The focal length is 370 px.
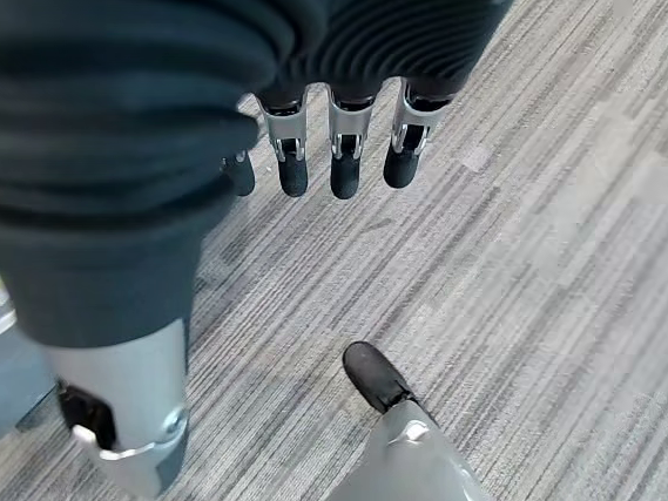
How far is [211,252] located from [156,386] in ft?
1.848

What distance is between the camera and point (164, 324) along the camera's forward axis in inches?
2.52

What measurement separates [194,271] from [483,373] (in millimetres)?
600

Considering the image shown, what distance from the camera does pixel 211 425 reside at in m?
0.535

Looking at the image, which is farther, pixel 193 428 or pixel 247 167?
pixel 193 428

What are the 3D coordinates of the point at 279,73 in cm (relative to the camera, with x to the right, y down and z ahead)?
(-1.3, -4.0, 8.8)

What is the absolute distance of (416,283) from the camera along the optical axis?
0.608 metres

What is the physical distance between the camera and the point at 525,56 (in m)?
0.730

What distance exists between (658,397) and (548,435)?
0.601ft

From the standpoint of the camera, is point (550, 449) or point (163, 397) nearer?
point (163, 397)

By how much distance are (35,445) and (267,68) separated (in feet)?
2.309

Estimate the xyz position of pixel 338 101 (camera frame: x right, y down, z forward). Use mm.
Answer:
(1, -54, 141)

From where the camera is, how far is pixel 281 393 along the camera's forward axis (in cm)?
55.1

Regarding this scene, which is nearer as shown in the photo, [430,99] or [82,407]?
[82,407]

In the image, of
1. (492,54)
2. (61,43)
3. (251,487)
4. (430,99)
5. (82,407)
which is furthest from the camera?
(492,54)

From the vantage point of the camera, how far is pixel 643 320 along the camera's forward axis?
60.8 centimetres

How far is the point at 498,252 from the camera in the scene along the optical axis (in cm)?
62.7

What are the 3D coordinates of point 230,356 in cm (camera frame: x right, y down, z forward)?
(-16.3, 16.6, 56.3)

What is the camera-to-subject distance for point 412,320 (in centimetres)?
59.1

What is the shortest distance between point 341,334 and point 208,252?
0.258 m

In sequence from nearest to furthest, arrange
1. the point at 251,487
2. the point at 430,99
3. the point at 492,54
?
1. the point at 430,99
2. the point at 251,487
3. the point at 492,54

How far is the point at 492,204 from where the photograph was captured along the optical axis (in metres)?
0.649

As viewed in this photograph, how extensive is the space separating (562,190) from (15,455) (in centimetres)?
96.4
